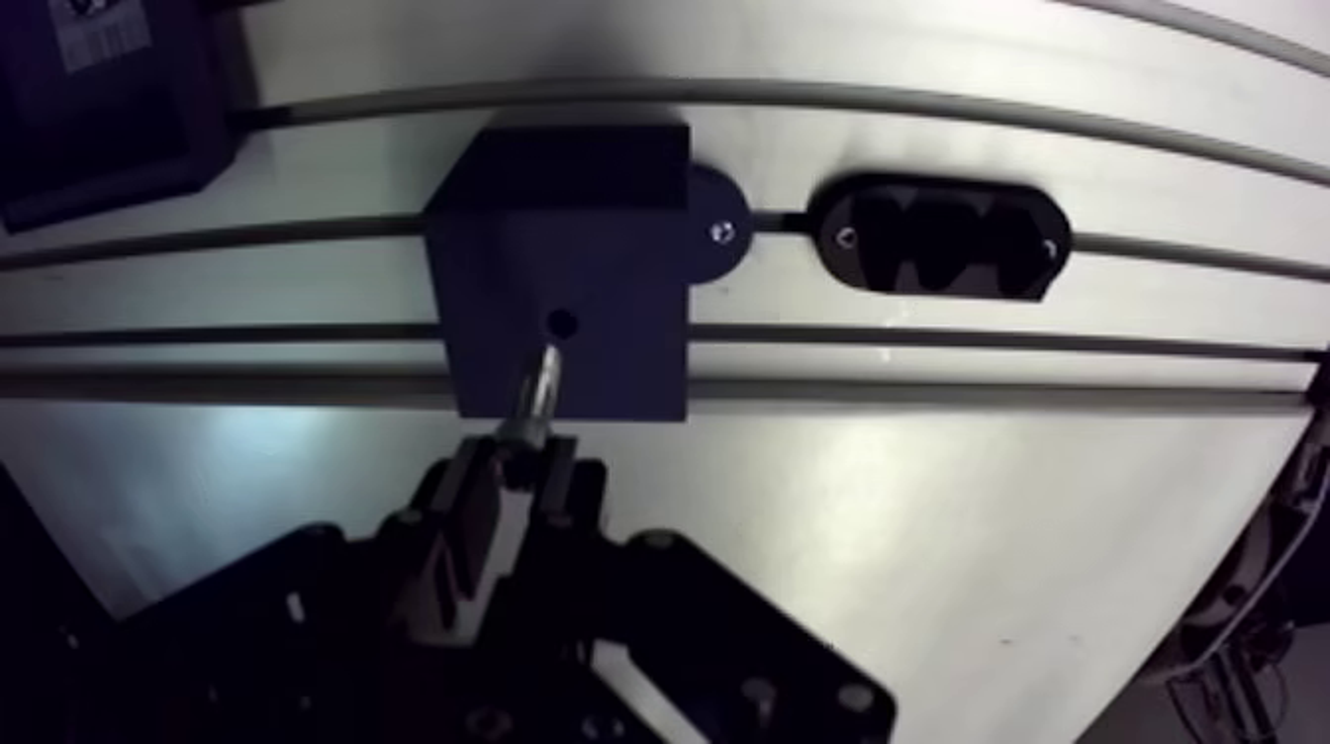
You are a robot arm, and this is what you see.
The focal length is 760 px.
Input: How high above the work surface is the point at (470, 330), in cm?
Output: It's 6.8 cm up.
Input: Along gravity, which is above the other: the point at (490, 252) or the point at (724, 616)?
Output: It's the point at (724, 616).
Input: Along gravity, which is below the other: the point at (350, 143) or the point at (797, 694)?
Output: The point at (350, 143) is lower.
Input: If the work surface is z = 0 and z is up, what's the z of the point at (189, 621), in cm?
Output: Its height is 19.9 cm.
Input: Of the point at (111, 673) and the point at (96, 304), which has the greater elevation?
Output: It's the point at (111, 673).
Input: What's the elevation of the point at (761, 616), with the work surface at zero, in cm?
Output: Its height is 18.7 cm.
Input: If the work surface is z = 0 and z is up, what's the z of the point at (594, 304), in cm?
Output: It's 6.8 cm up.
